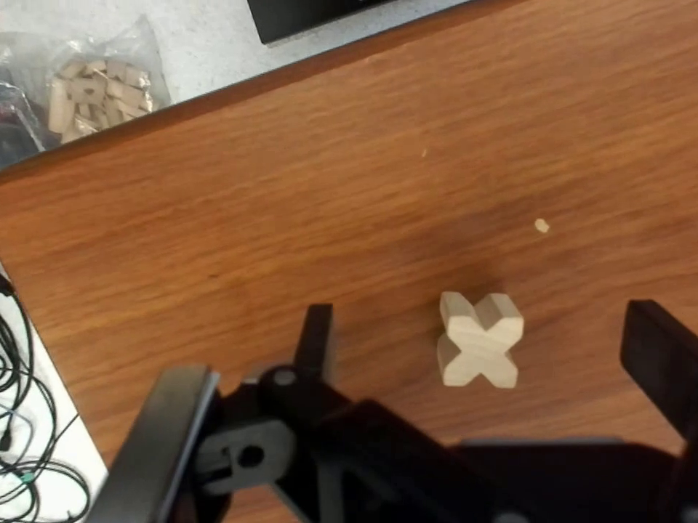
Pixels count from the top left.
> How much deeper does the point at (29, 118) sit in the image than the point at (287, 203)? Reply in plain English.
Depth difference is 63.4 centimeters.
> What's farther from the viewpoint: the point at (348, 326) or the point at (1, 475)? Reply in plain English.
The point at (1, 475) is further away.
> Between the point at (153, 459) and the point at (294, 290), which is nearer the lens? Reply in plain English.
I'd say the point at (153, 459).
